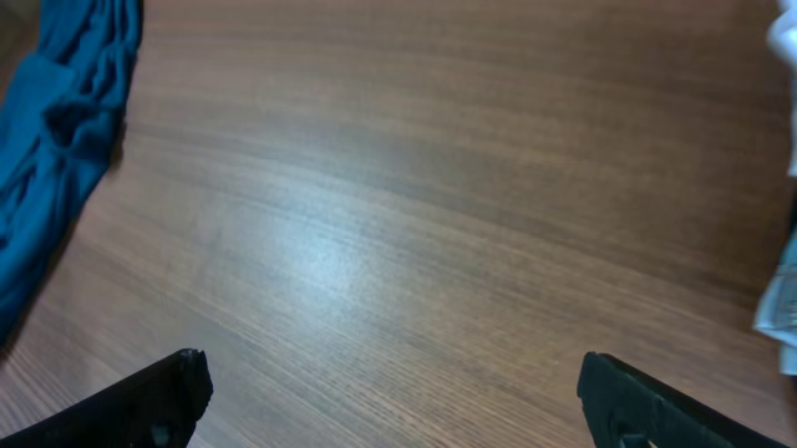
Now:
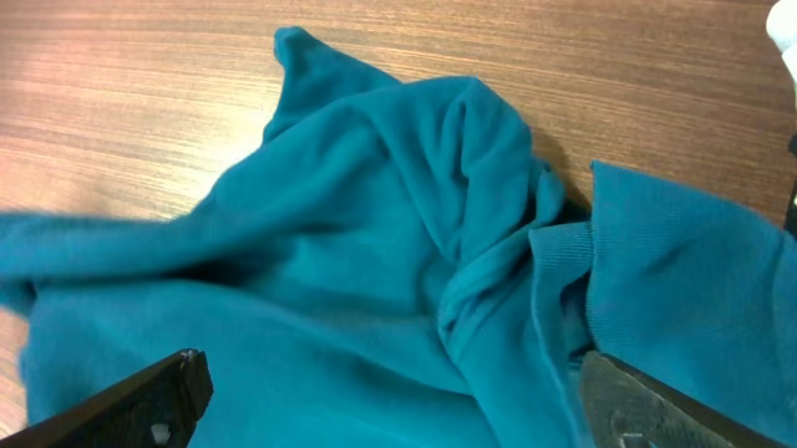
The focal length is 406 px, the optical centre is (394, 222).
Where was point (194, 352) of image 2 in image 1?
on the gripper
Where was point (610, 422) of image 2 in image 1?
on the gripper
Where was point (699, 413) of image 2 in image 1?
on the gripper
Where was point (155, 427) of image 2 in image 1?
on the gripper
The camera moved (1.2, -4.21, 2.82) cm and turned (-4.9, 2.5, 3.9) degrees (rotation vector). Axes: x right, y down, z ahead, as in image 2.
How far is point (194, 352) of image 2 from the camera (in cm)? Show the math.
Match in image 1: it moves with the camera, so can't triangulate
Estimated depth: about 8.9 cm
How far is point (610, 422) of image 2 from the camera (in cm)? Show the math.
Match in image 1: it moves with the camera, so can't triangulate
Estimated depth: about 8.4 cm
